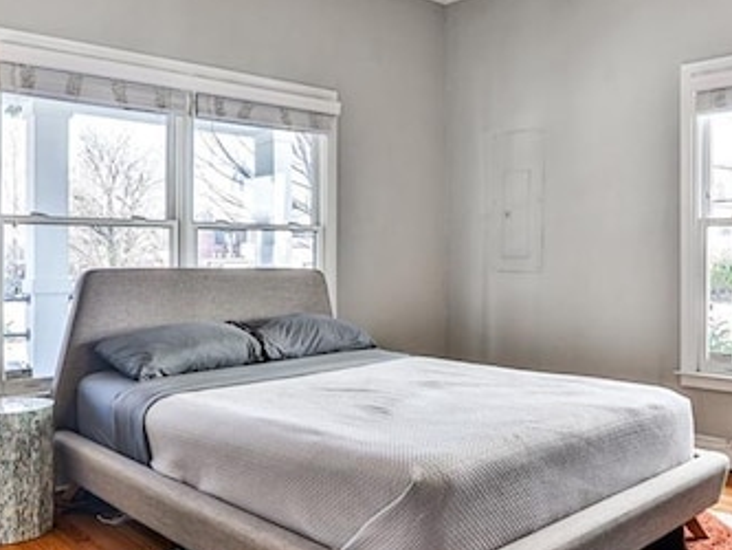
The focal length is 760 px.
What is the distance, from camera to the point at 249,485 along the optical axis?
2281 mm

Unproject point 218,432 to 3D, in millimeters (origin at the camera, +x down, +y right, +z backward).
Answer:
(500, -472, -2448)

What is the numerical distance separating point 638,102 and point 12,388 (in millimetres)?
3500

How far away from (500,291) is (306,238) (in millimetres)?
1314

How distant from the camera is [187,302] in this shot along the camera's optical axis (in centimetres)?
367

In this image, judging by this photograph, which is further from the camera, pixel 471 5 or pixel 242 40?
pixel 471 5

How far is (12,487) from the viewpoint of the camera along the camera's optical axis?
2840 millimetres

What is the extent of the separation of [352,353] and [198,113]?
147 centimetres

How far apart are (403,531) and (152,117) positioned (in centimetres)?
265

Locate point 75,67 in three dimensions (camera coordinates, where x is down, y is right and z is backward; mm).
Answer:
(-956, -1334, -3433)

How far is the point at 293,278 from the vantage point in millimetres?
4136

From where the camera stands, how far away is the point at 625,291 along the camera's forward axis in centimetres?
427

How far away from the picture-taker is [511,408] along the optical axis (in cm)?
252

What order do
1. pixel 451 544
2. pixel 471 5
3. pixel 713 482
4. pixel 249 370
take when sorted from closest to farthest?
pixel 451 544
pixel 713 482
pixel 249 370
pixel 471 5

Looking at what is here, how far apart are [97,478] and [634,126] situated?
10.7 ft

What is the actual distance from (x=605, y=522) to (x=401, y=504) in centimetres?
71

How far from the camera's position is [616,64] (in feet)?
14.1

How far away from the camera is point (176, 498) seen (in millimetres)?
2471

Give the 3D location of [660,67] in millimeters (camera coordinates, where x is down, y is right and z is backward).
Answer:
(-1132, 1598, -4105)

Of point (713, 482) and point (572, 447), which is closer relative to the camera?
point (572, 447)

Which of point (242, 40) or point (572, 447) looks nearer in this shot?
point (572, 447)

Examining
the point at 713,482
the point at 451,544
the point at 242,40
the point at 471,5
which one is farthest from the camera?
the point at 471,5

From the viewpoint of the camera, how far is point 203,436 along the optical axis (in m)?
2.49
